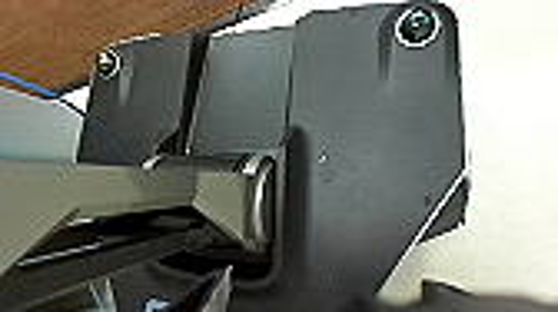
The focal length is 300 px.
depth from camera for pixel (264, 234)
around 36.5 cm
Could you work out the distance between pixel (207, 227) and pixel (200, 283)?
around 19.3 cm
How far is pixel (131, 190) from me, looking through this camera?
around 21.5 cm
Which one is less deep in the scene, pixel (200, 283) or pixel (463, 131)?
pixel (200, 283)
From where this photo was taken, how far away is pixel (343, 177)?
around 39.8 cm
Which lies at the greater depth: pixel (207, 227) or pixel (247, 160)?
pixel (247, 160)
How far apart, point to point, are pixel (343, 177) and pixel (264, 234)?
around 12.8 cm
